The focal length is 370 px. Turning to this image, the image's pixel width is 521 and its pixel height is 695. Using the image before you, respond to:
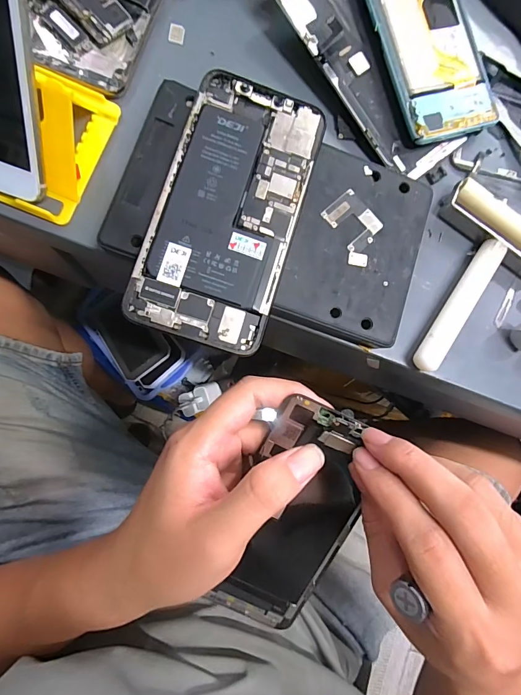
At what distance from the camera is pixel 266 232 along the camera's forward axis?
211 mm

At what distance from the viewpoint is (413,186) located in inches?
9.20

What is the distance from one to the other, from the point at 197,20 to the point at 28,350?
0.344 meters

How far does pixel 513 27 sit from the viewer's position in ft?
0.855

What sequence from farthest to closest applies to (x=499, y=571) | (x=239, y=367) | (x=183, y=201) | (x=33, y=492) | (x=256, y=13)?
(x=239, y=367) → (x=33, y=492) → (x=256, y=13) → (x=183, y=201) → (x=499, y=571)

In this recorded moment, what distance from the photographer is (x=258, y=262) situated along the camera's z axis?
208 millimetres

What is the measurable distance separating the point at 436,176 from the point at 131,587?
0.311 metres

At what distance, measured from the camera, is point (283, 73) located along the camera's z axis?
0.248 metres

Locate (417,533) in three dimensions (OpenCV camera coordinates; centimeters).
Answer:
(7.2, 8.5, 16.9)

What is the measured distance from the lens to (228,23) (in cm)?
24.6

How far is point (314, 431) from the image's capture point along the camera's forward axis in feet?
0.703

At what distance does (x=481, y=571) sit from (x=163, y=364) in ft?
1.804

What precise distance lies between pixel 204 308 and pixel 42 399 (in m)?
0.295

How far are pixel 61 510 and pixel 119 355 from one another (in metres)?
0.329

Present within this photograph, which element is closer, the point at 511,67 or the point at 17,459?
the point at 511,67

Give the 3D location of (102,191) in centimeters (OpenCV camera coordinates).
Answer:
(-9.3, -9.2, 21.9)

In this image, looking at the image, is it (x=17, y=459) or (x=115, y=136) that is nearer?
(x=115, y=136)

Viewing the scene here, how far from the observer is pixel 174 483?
0.623 ft

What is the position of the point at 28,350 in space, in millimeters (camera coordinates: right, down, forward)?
(-253, 4, 406)

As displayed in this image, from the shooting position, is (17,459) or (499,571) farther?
(17,459)

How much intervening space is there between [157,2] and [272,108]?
4.24 inches

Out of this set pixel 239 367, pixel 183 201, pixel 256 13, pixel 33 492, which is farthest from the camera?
pixel 239 367

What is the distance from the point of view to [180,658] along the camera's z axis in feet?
0.879
